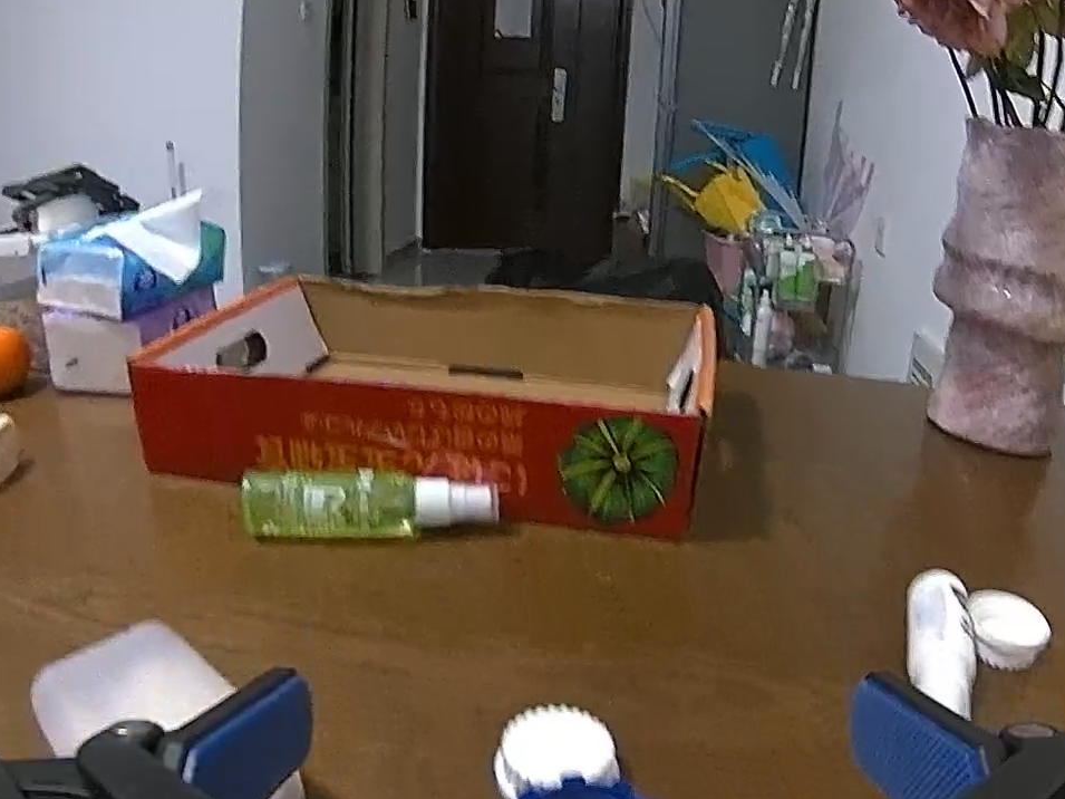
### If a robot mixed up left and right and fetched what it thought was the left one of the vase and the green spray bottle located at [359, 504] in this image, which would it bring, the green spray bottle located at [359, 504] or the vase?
The vase

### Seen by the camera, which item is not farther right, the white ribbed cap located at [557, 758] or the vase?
The white ribbed cap

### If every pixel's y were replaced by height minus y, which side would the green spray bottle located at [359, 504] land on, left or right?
Left

